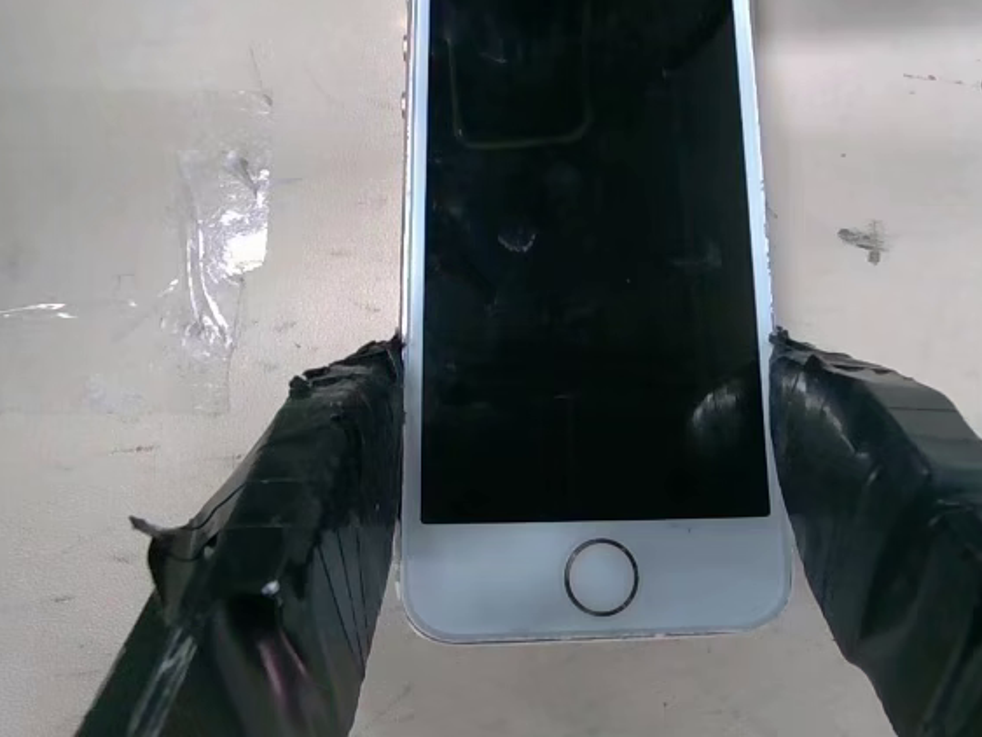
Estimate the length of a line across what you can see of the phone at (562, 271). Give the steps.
Physical size ≈ 5.5 cm
Edge pixels: (402, 271), (769, 271)
Size in the image = 769 − 402 = 367 px
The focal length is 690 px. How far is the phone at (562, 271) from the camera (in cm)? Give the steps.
Depth = focal length × physical size ÷ size in the image = 690 × 5.5 ÷ 367 = 10.3 cm
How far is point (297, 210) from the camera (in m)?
0.117
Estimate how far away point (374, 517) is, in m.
0.080
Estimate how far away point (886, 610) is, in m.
0.067
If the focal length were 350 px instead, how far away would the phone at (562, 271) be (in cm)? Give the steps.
Depth = focal length × physical size ÷ size in the image = 350 × 5.5 ÷ 367 = 5.2 cm
